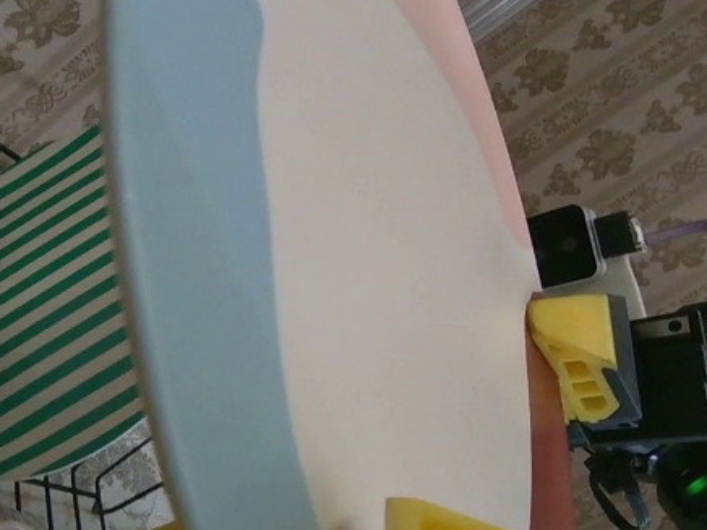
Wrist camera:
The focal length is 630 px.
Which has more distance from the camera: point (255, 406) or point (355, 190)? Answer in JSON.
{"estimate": "point (355, 190)"}
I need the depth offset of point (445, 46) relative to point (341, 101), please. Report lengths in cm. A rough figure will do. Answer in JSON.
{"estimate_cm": 9}
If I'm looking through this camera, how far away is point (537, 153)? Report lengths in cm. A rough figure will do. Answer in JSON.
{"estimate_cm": 86}
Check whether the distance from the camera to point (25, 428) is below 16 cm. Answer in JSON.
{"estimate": false}
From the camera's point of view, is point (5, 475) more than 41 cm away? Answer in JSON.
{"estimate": false}
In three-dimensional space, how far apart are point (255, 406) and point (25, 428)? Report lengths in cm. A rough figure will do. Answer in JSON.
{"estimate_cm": 31}
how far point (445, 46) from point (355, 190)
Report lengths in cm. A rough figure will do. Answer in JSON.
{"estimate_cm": 11}
